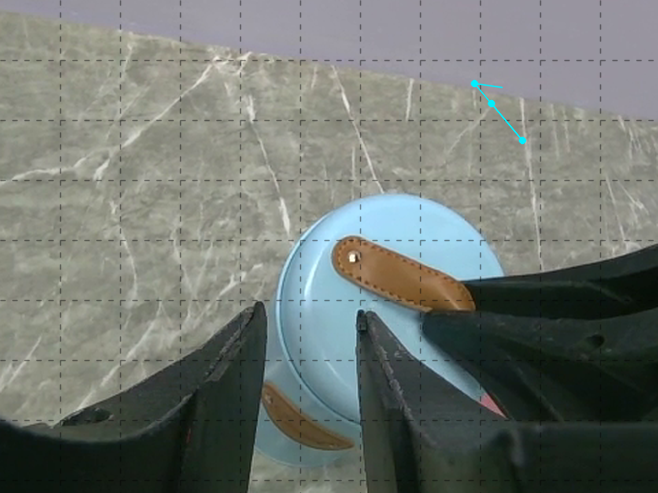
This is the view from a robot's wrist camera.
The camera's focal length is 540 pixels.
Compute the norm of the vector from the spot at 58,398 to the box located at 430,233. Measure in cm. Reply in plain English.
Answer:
It's about 24.3 cm.
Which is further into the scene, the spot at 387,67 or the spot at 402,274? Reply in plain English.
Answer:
The spot at 387,67, by depth.
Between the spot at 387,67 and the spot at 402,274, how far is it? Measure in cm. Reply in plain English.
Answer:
Close to 39.8 cm.
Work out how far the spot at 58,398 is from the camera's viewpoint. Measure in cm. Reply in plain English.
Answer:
It's about 32.0 cm away.
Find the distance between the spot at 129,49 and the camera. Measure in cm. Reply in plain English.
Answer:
It's roughly 46.8 cm from the lens.
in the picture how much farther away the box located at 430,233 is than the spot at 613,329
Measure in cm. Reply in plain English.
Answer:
My estimate is 8.9 cm.
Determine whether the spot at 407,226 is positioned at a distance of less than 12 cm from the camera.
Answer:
Nope
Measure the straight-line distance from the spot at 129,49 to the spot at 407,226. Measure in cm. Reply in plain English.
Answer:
It's about 34.8 cm.
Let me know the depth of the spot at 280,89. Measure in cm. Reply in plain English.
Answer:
It's 50.7 cm away.
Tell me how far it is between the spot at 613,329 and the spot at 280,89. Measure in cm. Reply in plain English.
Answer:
Looks like 41.2 cm.
